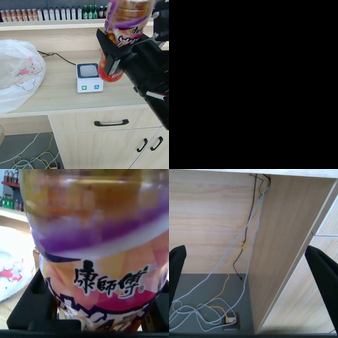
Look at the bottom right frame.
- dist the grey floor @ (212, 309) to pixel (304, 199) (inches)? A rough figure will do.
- Somewhere around 33 inches.
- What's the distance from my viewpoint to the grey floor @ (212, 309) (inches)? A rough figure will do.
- The grey floor @ (212, 309) sits about 38 inches away.
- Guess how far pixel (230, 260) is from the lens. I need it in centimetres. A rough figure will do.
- 105 centimetres.
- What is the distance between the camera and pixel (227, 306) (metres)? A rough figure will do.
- I'd say 0.99 metres.
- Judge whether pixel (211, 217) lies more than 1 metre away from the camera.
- no
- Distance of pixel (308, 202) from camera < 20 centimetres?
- no
